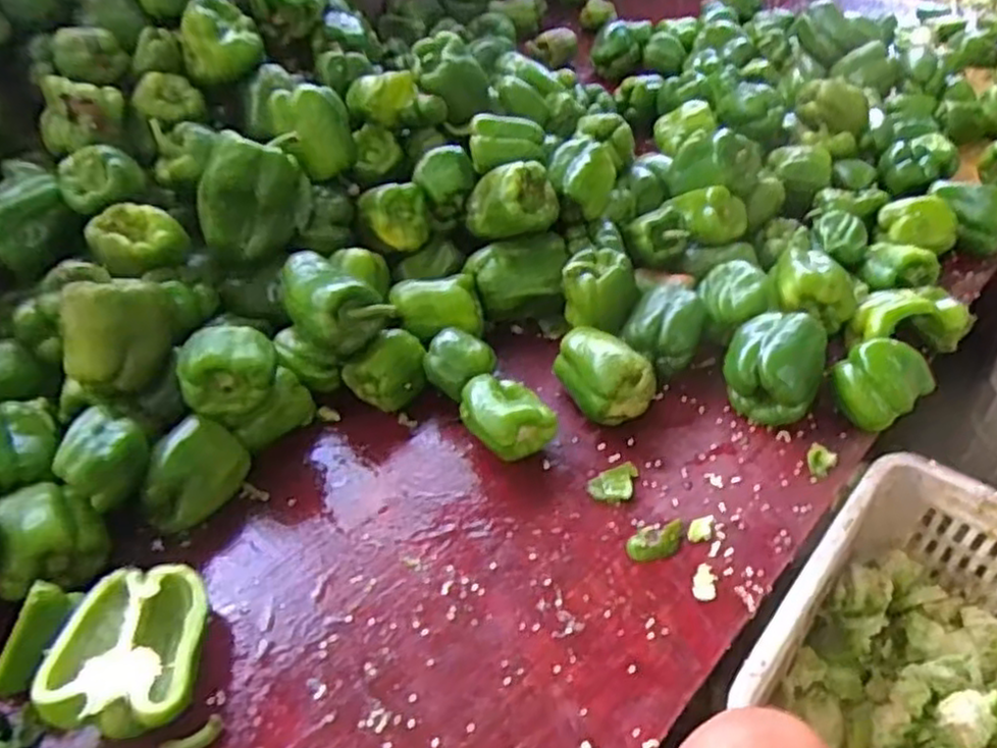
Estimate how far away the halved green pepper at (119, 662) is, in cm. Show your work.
Edge pixels: (34, 675), (195, 673)
Physical span ≈ 11.4 cm
Span in pixels = √((195 - 34)² + (675 - 673)²) = 161 px
Focal length ≈ 740 px
Distance = focal length × physical span / span in pixels = 740 × 11.4 / 161 = 52.4 cm
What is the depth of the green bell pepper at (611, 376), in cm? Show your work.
Edge pixels: (560, 342), (649, 406)
Physical span ≈ 11.0 cm
Span in pixels = √((649 - 560)² + (406 - 342)²) = 110 px
Distance = focal length × physical span / span in pixels = 740 × 11.0 / 110 = 74.0 cm
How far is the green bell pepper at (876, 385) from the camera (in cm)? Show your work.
Edge pixels: (841, 411), (920, 352)
Physical span ≈ 10.0 cm
Span in pixels = √((920 - 841)² + (411 - 352)²) = 99 px
Distance = focal length × physical span / span in pixels = 740 × 10.0 / 99 = 74.7 cm
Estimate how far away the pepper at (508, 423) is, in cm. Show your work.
Edge pixels: (469, 380), (544, 449)
Physical span ≈ 9.6 cm
Span in pixels = √((544 - 469)² + (449 - 380)²) = 102 px
Distance = focal length × physical span / span in pixels = 740 × 9.6 / 102 = 69.6 cm
